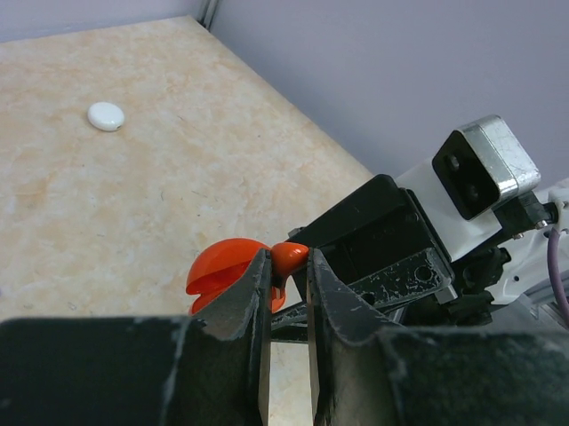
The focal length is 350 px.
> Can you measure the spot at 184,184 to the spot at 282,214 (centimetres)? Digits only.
17
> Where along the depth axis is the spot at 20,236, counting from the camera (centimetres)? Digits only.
38
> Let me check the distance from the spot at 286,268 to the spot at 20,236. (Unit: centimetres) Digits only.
38
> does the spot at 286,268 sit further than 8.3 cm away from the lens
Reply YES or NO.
YES.
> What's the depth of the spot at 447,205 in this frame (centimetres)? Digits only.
19
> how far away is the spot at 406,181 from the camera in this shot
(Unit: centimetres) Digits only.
21
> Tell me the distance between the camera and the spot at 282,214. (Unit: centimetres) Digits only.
59
